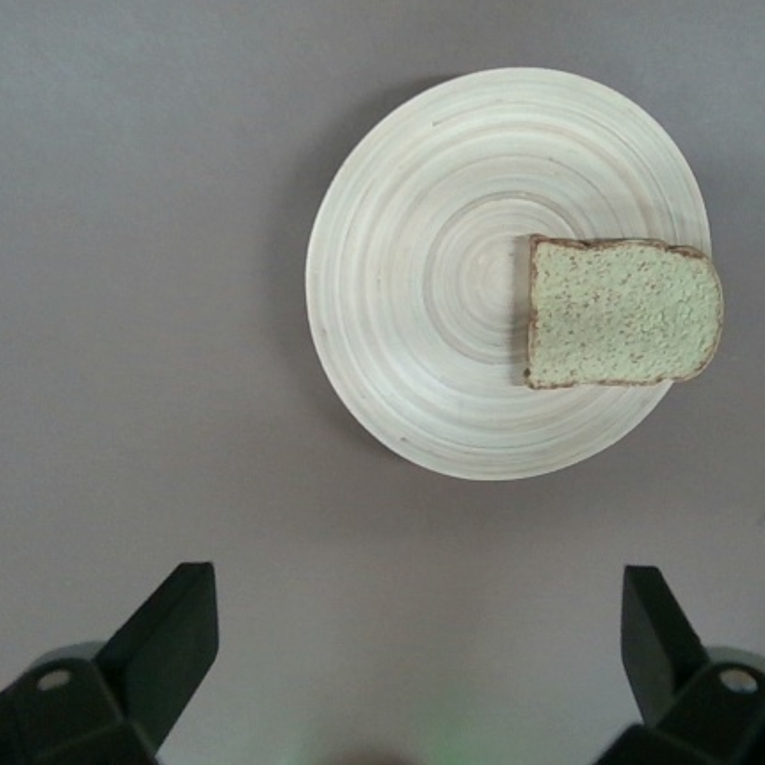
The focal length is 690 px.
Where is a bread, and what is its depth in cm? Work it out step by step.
Pixel: (625, 312)
Edges: (531, 312), (721, 319)
Apparent size = √((721 - 531)² + (319 - 312)²) = 190 px
Physical size ≈ 14.1 cm
Depth = focal length · physical size / apparent size = 690 · 14.1 / 190 = 51.2 cm
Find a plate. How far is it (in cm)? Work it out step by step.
Pixel: (502, 155)
Edges: (440, 473), (561, 74)
Apparent size = √((561 - 440)² + (473 - 74)²) = 417 px
Physical size ≈ 29.7 cm
Depth = focal length · physical size / apparent size = 690 · 29.7 / 417 = 49.1 cm
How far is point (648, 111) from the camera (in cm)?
52.2
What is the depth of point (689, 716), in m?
0.099
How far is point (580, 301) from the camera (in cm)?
51.5
